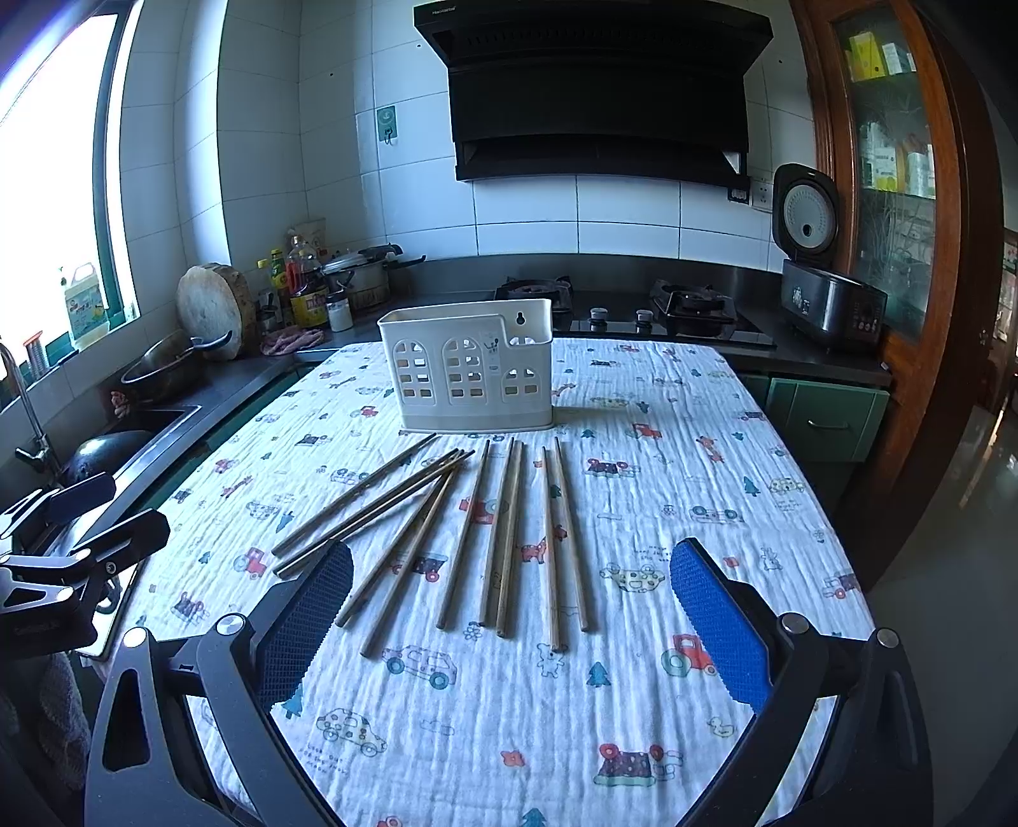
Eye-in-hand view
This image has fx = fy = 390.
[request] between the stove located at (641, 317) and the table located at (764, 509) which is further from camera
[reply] the stove
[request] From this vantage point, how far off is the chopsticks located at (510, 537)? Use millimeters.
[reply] 318 mm
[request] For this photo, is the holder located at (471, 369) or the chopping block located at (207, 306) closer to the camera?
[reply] the holder
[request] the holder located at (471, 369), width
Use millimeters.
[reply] 189 mm
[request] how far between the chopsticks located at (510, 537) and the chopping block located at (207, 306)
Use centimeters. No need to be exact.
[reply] 106 cm
